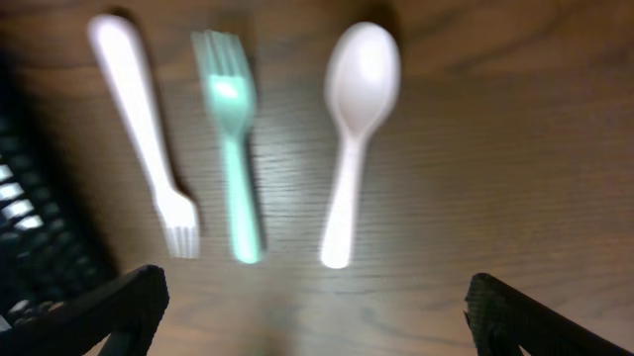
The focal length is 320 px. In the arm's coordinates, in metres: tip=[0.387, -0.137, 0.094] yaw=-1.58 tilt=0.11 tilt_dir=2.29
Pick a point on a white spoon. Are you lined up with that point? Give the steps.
White spoon: pixel (364, 65)
Going straight down, the gripper lands at: (330, 148)
Gap right in the image ≈ 0.017 m
Gap up in the image ≈ 0.048 m
Image right, in the arm's axes = (cos(yaw), sin(yaw)) = (cos(-1.58), sin(-1.58)) = (-0.009, -1.000)
Image up, in the arm's axes = (-sin(yaw), cos(yaw)) = (1.000, -0.009)
Move = gap right × image right + gap up × image up = 0.017 × (-0.009, -1.000) + 0.048 × (1.000, -0.009) = (0.048, -0.017) m
Goal = tip + move = (0.387, -0.137) + (0.048, -0.017) = (0.435, -0.154) m
Distance to move = √(0.048² + (-0.017)²) = 0.051 m
Lined up (within 0.02 m)? 0.051 ≥ 0.02, so no
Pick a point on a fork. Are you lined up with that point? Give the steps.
Fork: pixel (221, 58)
Going straight down, the gripper lands at: (330, 148)
Gap right in the image ≈ -0.059 m
Gap up in the image ≈ 0.048 m
Image right, in the arm's axes = (cos(yaw), sin(yaw)) = (cos(-1.58), sin(-1.58)) = (-0.009, -1.000)
Image up, in the arm's axes = (-sin(yaw), cos(yaw)) = (1.000, -0.009)
Move = gap right × image right + gap up × image up = -0.059 × (-0.009, -1.000) + 0.048 × (1.000, -0.009) = (0.049, 0.059) m
Goal = tip + move = (0.387, -0.137) + (0.049, 0.059) = (0.436, -0.078) m
Distance to move = √(0.049² + 0.059²) = 0.077 m
Lined up (within 0.02 m)? 0.077 ≥ 0.02, so no
